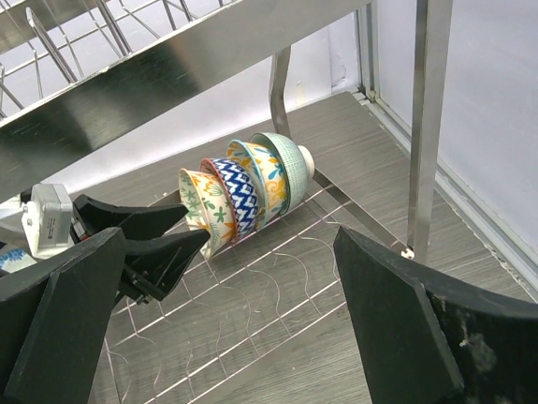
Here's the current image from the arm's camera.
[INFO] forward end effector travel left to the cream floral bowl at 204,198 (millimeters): 178
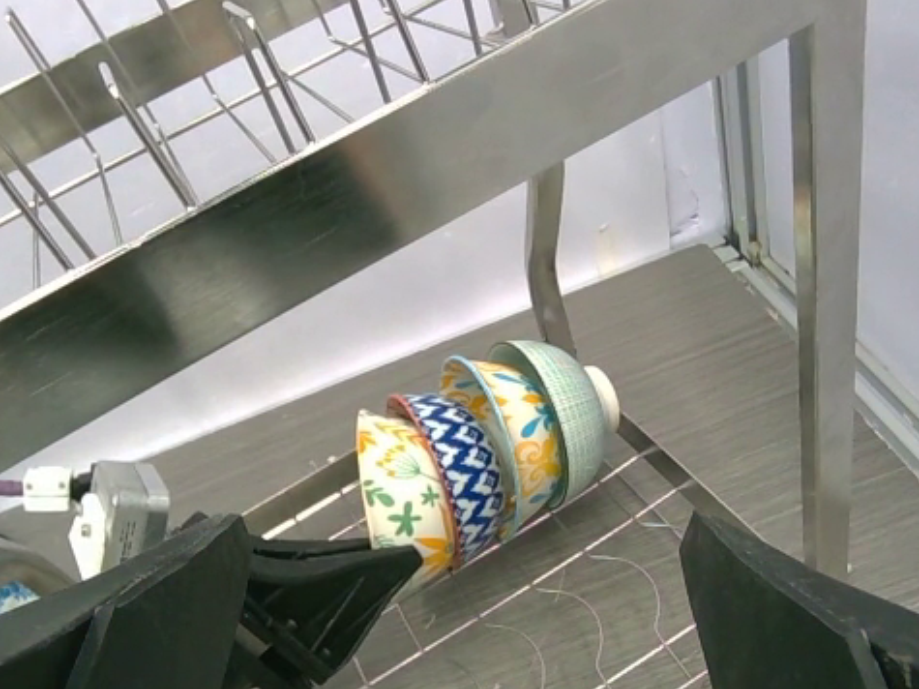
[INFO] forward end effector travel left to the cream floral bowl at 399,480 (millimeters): 171
